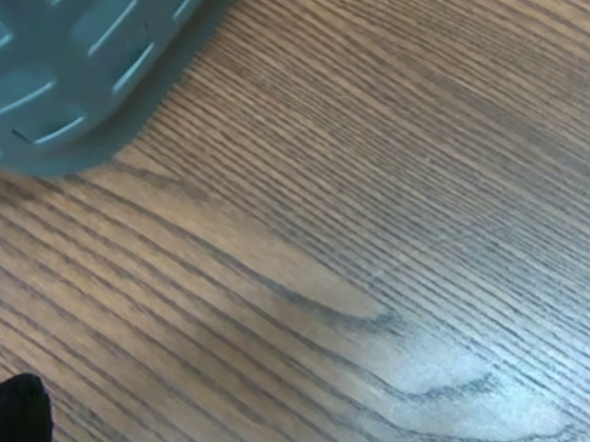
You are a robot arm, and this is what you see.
Horizontally, the basket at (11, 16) is offset from the gripper to the left.
Projected onto the approach axis, the distance from the fingertips to the basket comes to 4.9 cm.
